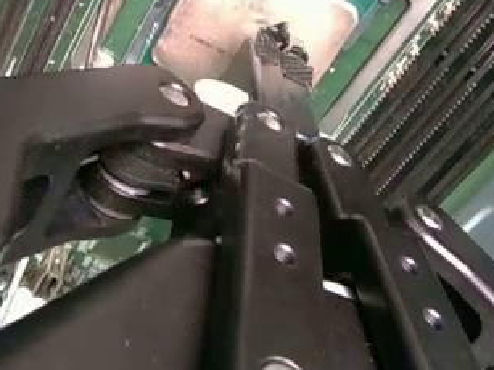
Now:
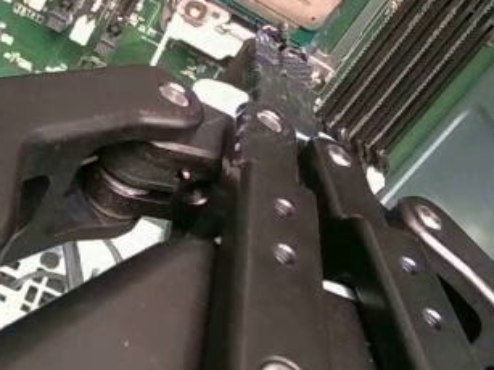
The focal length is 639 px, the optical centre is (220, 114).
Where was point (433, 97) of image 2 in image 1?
[445, 191]
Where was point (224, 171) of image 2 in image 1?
on the gripper
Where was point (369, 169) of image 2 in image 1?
hidden
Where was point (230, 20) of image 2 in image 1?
hidden
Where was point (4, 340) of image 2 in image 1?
on the gripper
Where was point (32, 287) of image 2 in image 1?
out of view
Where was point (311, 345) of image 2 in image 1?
on the gripper
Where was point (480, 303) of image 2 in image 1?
on the gripper
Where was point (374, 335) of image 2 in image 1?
on the gripper
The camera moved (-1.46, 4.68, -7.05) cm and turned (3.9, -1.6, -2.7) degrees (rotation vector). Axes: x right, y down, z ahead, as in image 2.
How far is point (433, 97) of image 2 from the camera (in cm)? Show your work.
Same point in image 1: (445, 191)
Lens distortion: small
With the camera's turn undone = (445, 191) rotated by (-3.9, 1.6, 2.7) degrees = (463, 248)
Disparity in y = 248 − 97 = 151 px
Pixels from centre = 248 − 114 = 134 px
Depth = (focal length × move down − pixels from centre × move ahead) / disparity = (639 × 4.68 − 134 × (-7.05)) / 151 = (2990.52 − (-944.7)) / 151 = 3935.22 / 151 = 26.1 cm
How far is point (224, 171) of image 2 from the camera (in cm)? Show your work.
Same point in image 1: it moves with the camera, so can't triangulate
Estimated depth ≈ 10.9 cm
